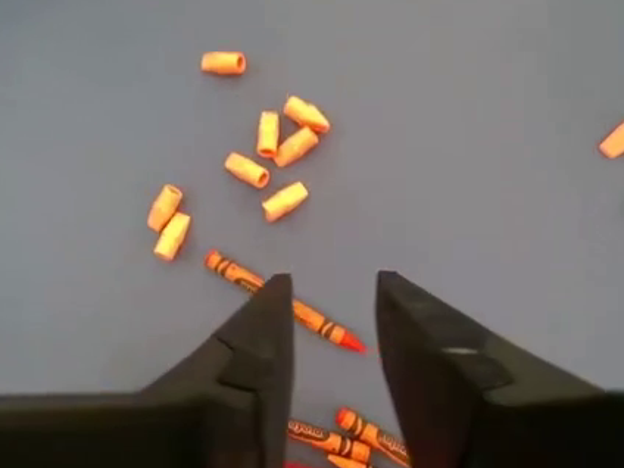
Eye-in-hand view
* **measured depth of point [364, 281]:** 242 millimeters
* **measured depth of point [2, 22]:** 267 millimeters
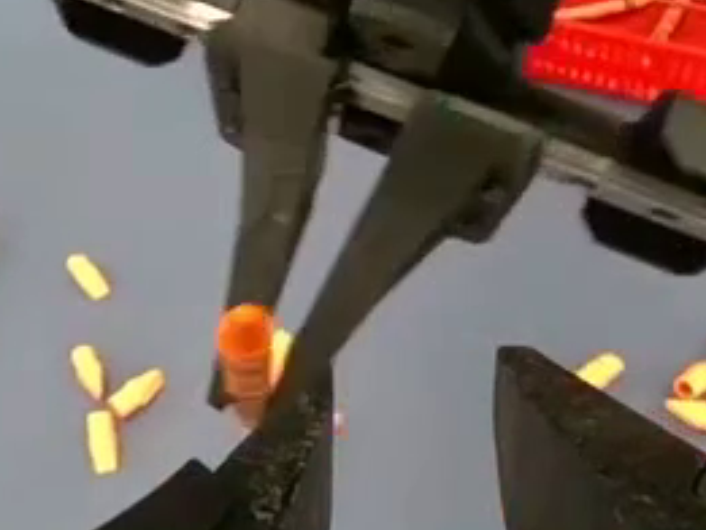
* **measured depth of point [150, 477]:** 361 millimeters
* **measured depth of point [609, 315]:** 400 millimeters
